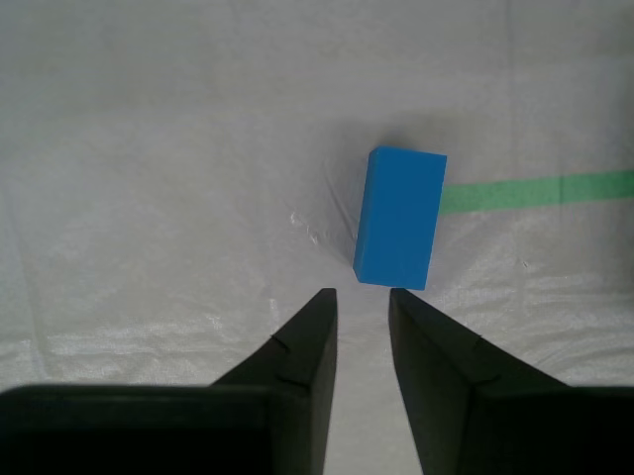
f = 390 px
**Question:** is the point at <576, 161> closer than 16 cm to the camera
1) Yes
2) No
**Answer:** 2)

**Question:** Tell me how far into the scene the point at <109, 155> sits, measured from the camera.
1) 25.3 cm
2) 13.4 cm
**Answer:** 1)

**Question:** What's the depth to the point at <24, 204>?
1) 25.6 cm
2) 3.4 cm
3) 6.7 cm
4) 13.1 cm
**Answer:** 1)

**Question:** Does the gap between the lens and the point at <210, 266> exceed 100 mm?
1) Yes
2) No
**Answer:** 1)

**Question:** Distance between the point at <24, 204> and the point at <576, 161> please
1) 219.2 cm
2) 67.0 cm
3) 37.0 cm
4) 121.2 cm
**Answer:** 3)

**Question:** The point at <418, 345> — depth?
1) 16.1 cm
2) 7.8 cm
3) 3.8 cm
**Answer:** 2)

